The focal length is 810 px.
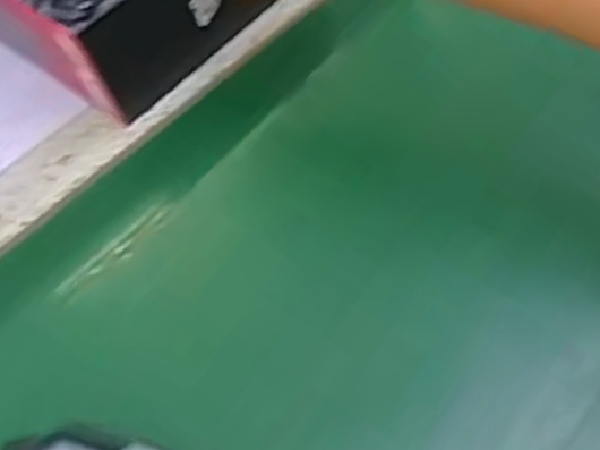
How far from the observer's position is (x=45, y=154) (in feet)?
1.884

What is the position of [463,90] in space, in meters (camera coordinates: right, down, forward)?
(0.124, -0.102, 0.601)

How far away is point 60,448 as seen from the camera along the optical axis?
43.4 centimetres

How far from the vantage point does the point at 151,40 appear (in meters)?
0.632

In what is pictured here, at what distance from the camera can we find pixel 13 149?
58.6cm

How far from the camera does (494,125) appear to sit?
1.987ft

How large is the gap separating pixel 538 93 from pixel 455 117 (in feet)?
0.217

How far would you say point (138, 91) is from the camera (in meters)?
0.637

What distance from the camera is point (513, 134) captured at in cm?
60.5

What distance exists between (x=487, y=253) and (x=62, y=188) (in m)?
0.307

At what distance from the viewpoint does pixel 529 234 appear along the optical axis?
2.042 ft

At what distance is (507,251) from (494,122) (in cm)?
10.2

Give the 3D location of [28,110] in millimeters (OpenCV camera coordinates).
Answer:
(-184, -82, 603)

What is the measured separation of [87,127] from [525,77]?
0.312 m

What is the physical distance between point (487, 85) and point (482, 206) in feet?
0.315

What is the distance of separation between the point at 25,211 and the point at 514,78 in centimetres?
34.4

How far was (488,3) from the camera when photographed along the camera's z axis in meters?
0.395

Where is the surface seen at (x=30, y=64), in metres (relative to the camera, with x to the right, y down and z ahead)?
(-0.191, -0.119, 0.624)
